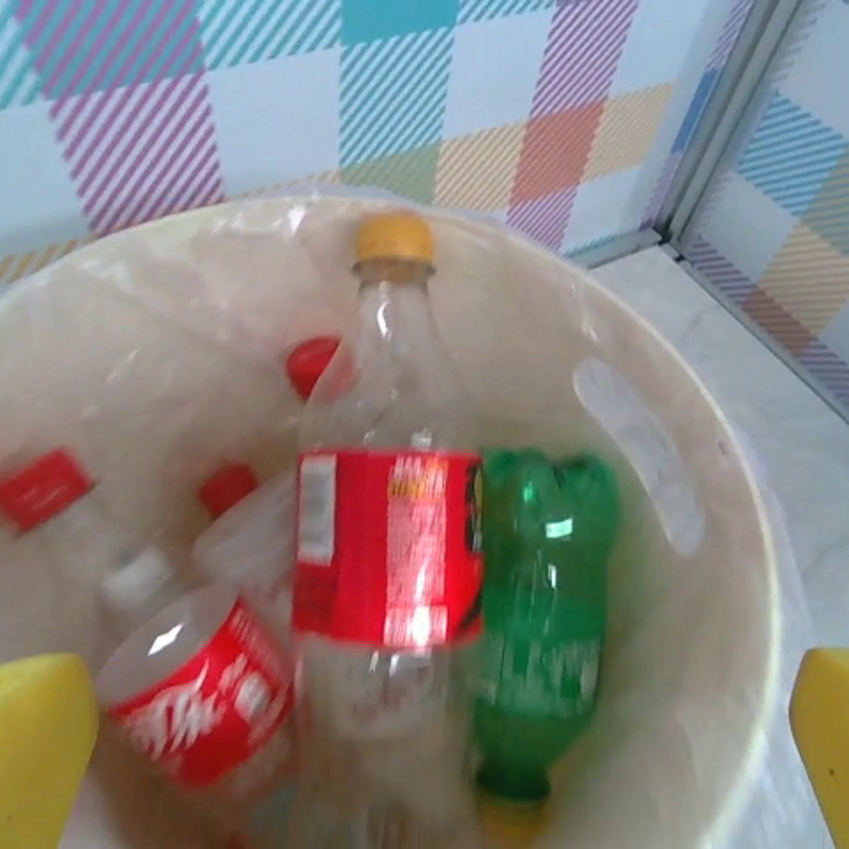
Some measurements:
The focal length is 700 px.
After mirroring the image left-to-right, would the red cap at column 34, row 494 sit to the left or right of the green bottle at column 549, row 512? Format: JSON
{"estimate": "right"}
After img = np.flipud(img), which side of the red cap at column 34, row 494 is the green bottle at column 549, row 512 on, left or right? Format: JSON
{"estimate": "right"}
